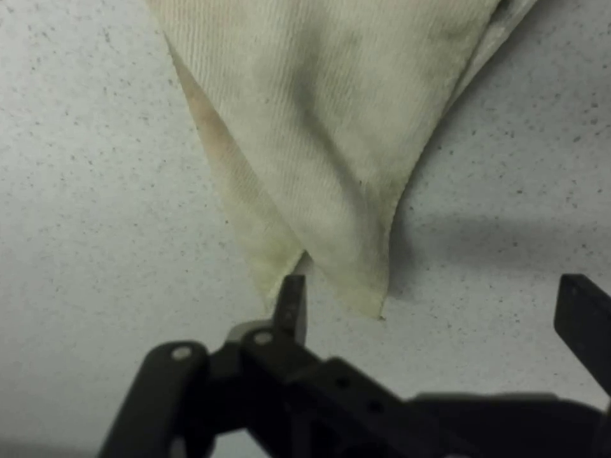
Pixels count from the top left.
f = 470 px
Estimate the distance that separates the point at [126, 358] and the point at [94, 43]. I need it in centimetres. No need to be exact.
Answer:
Roughly 24 cm.
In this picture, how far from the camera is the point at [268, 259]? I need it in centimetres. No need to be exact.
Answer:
Roughly 28 cm.
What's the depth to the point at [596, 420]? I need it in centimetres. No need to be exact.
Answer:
Roughly 9 cm from the viewpoint.
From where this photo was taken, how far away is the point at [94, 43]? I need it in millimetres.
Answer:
Looks like 229 mm.
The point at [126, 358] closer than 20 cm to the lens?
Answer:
No
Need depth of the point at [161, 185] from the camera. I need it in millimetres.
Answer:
Its depth is about 272 mm.
